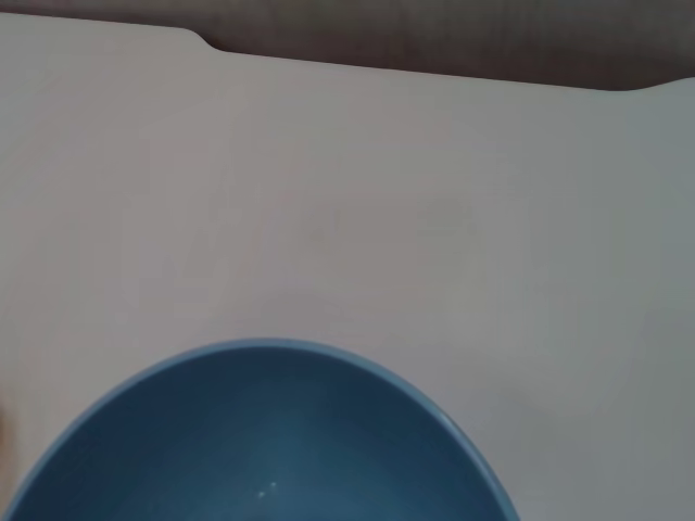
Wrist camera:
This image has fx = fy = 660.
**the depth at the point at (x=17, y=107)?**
Roughly 19.8 in.

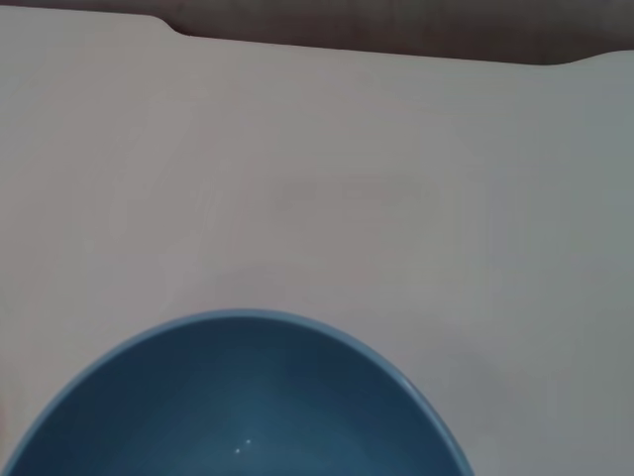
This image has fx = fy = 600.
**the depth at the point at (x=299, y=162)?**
Roughly 15.6 in.

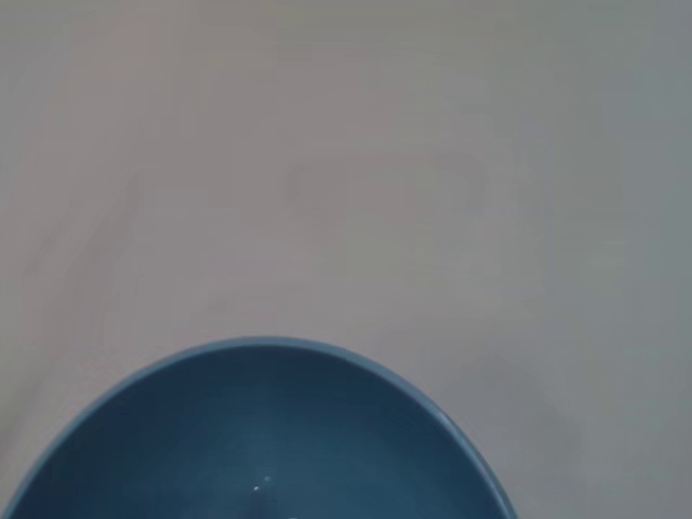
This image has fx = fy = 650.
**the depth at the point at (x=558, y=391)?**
Roughly 10.1 in.

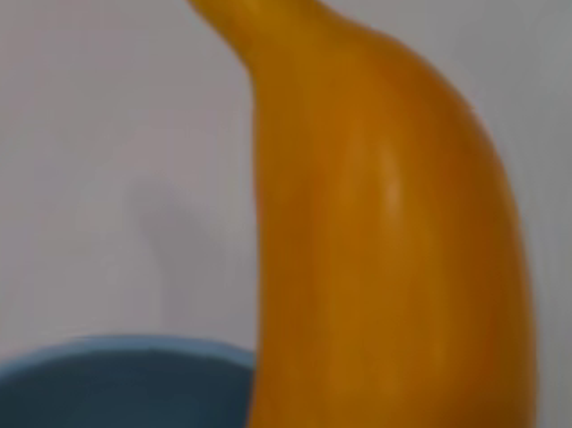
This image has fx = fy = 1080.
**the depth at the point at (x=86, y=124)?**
Roughly 11.8 in.

